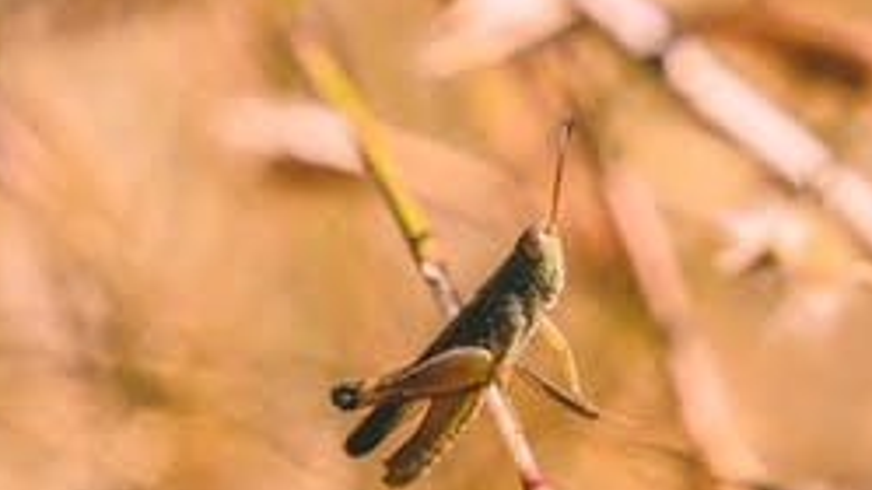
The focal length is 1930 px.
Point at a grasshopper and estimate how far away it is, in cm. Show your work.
Position in the image: (474, 355)
Opposite edges: (383, 477), (569, 120)
Apparent span = sqrt((569 - 383)**2 + (477 - 120)**2) = 403 px
Physical span ~ 2.4 cm
Depth = focal length * physical span / apparent span = 1930 * 2.4 / 403 = 11.5 cm
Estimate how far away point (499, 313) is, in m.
0.116
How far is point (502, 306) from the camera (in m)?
0.116
